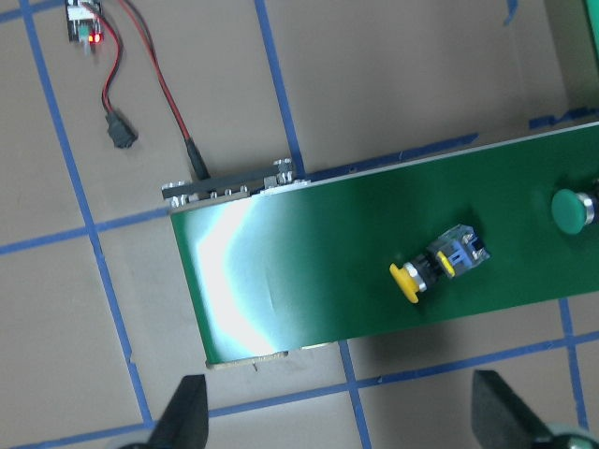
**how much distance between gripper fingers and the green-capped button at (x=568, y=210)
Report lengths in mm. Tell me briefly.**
Around 306mm to the green-capped button at (x=568, y=210).

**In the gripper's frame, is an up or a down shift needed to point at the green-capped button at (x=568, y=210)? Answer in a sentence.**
The gripper should go up.

